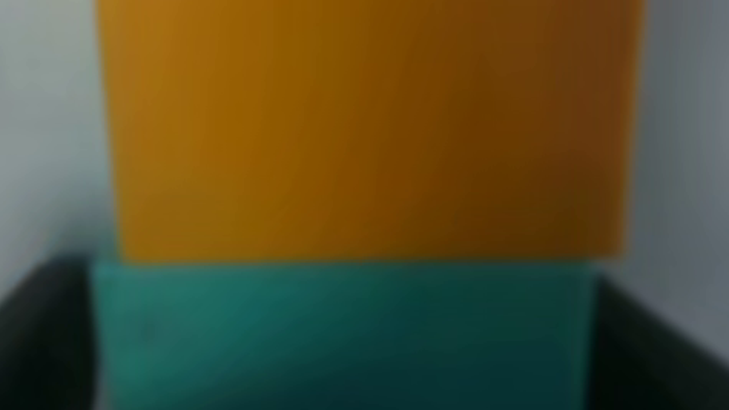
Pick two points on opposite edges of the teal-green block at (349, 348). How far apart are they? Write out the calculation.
Actual size ≈ 4.5 cm
Opposite edges: (102, 348), (587, 348)
Size in the image = 587 - 102 = 485 px
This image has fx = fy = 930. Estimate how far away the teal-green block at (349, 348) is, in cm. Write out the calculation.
Distance = focal length * actual size / size in the image = 930 * 4.5 / 485 = 8.6 cm
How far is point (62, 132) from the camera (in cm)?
10.6
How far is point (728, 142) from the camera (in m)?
0.109
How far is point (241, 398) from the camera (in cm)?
9.0
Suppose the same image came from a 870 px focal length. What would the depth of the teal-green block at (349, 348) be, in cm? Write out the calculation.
Distance = focal length * actual size / size in the image = 870 * 4.5 / 485 = 8.1 cm
